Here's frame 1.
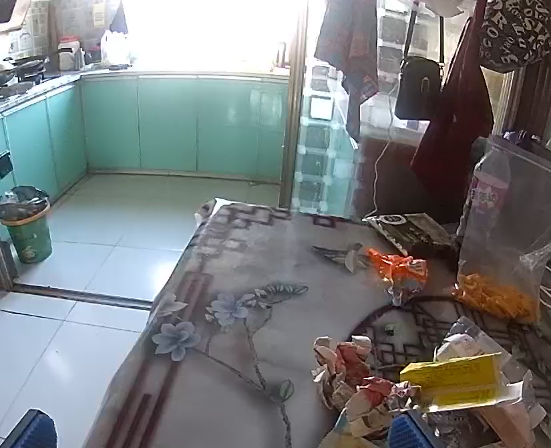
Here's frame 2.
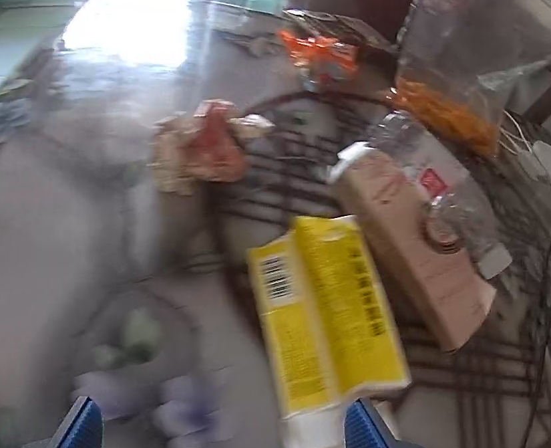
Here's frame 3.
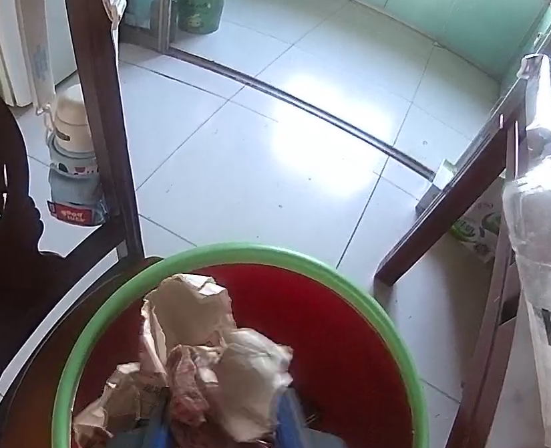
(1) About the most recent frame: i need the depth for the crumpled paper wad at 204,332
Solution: The range from the camera to the crumpled paper wad at 204,332 is 5.0 inches.
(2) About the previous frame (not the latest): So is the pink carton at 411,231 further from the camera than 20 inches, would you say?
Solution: Nope.
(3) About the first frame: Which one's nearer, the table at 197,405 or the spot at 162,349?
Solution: Of the table at 197,405 and the spot at 162,349, the one in front from the camera's view is the table at 197,405.
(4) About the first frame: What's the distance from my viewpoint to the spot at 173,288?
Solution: The estimated depth of the spot at 173,288 from the camera is 22.4 inches.
